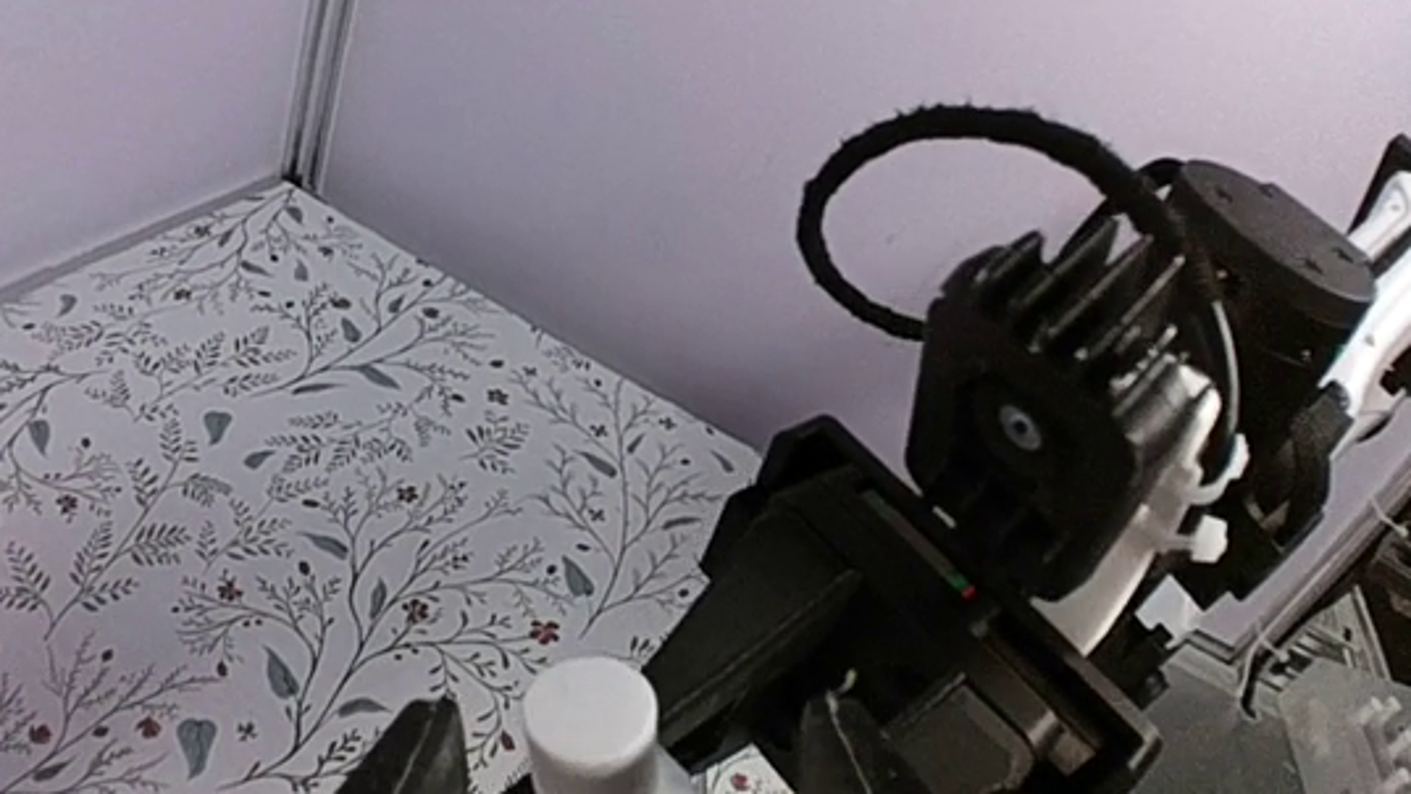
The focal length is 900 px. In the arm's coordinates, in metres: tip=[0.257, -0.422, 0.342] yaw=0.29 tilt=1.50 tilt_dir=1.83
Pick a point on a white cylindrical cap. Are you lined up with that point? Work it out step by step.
White cylindrical cap: pixel (589, 708)
Spot straight below the gripper: (617, 763)
Offset right in the picture ≈ -0.005 m
Offset up in the picture ≈ 0.005 m
Picture right, in the arm's axes = (cos(yaw), sin(yaw)) = (cos(0.29), sin(0.29)) = (0.958, 0.286)
Picture up, in the arm's axes = (-sin(yaw), cos(yaw)) = (-0.286, 0.958)
Move = offset right * picture right + offset up * picture up = -0.005 * (0.958, 0.286) + 0.005 * (-0.286, 0.958) = (-0.006, 0.003) m
Target = tip + move = (0.257, -0.422) + (-0.006, 0.003) = (0.251, -0.419) m
Distance to move = sqrt((-0.006)^2 + 0.003^2) = 0.007 m
Lined up (within 0.02 m)? 0.007 < 0.02, so yes
